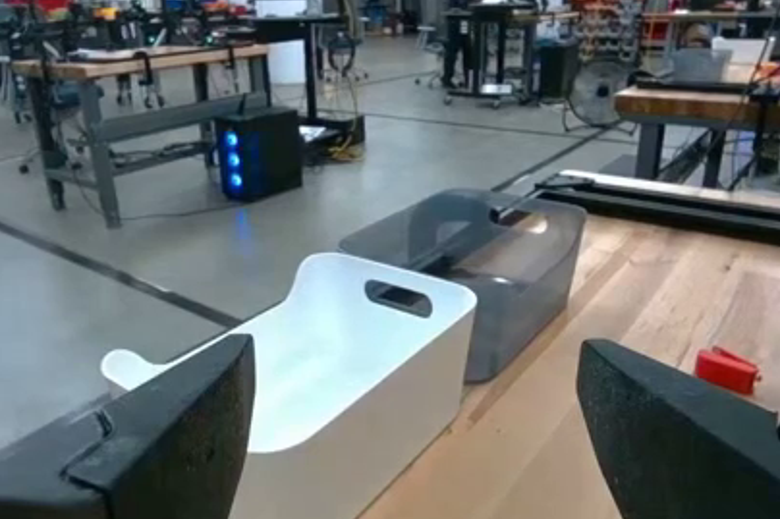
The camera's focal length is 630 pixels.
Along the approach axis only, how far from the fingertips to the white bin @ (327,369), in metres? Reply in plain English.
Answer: Still 0.304 m.
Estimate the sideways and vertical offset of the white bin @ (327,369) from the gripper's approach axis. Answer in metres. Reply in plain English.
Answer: The gripper should go 0.043 m to the left and 0.168 m down.
